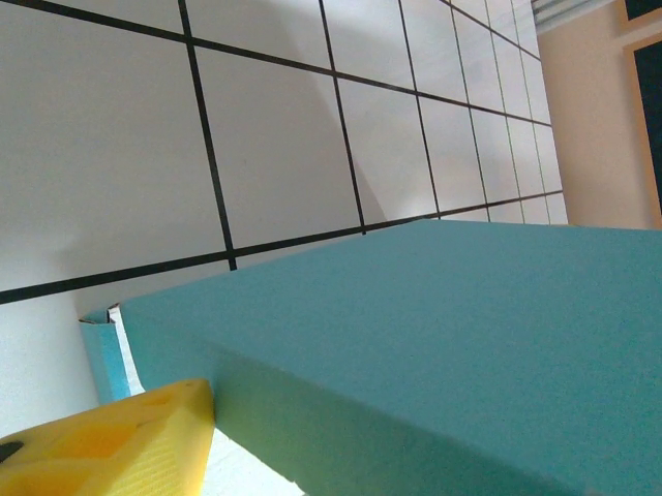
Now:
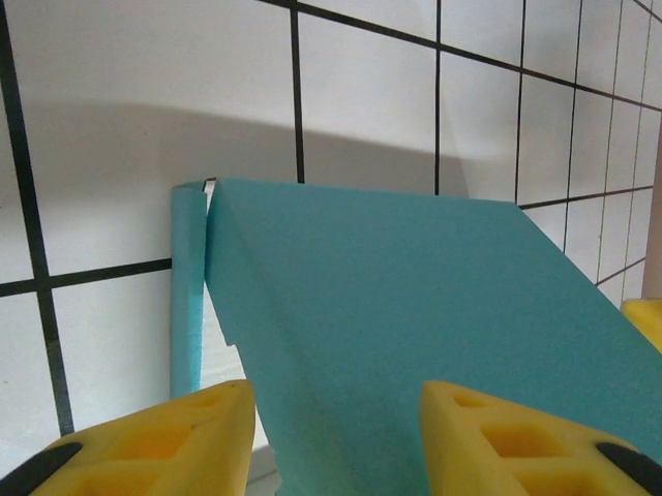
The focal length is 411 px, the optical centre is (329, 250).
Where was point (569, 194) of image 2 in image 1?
[487, 200]
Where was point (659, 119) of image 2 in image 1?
[551, 133]
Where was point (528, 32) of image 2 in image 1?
[415, 62]
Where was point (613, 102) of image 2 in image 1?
[507, 120]
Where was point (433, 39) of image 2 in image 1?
[330, 68]
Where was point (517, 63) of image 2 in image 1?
[412, 87]
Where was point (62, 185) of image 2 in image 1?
out of view
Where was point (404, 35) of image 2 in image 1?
[302, 65]
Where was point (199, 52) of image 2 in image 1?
[103, 79]
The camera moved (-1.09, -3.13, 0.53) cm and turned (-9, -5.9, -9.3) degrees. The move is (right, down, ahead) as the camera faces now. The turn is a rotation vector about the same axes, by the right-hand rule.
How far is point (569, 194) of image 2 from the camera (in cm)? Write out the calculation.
In image 1: (487, 200)
Lens distortion: small
Without the rotation = (487, 200) rotated by (9, 5.9, 9.3) degrees = (555, 161)
Shift in y = 161 − 194 = -33 px
Pixels from centre = 161 − 250 = -89 px
Depth = (focal length × move down − pixels from centre × move ahead) ÷ shift = (411 × (-3.13) − (-89) × 0.53) ÷ (-33) = (-1286.43 − (-47.17)) ÷ (-33) = -1239.26 ÷ (-33) = 37.6 cm
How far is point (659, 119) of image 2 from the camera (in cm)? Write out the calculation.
In image 1: (551, 133)
Lens distortion: small
Without the rotation = (551, 133) rotated by (9, 5.9, 9.3) degrees = (648, 96)
Shift in y = 96 − 119 = -23 px
Pixels from centre = 96 − 250 = -154 px
Depth = (focal length × move down − pixels from centre × move ahead) ÷ shift = (411 × (-3.13) − (-154) × 0.53) ÷ (-23) = (-1286.43 − (-81.62)) ÷ (-23) = -1204.81 ÷ (-23) = 52.4 cm
